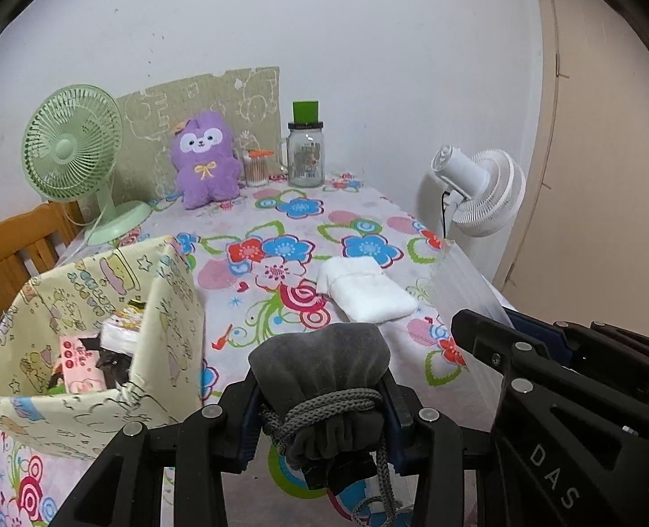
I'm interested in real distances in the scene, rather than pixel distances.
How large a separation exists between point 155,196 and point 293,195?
1.208 feet

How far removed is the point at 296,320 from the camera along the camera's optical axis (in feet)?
0.857

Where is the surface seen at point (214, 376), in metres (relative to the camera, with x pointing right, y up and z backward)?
(-0.094, -0.095, -0.205)

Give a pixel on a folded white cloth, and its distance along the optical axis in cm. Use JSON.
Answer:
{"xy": [365, 291], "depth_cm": 25.6}

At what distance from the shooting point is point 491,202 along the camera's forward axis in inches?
24.64

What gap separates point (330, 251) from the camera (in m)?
0.363

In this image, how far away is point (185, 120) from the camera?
0.516 metres

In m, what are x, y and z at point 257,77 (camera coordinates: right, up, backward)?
(-0.152, 0.443, -0.523)

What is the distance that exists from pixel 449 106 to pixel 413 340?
0.808m

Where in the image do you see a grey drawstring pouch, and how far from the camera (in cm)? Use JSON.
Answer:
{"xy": [319, 357], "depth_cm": 9.0}

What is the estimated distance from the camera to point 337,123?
653 mm

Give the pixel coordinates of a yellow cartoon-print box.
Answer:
(93, 335)

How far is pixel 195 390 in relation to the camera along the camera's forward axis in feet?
0.549

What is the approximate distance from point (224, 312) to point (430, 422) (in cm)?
24.4

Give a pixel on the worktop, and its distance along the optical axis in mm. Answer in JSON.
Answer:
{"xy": [359, 211], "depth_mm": 473}

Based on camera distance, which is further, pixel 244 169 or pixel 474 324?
pixel 244 169

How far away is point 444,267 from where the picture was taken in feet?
0.468

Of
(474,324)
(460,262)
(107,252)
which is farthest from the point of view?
(107,252)

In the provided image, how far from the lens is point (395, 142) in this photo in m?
0.732

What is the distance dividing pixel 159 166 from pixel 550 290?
1.504 meters

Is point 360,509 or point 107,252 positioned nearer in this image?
point 360,509
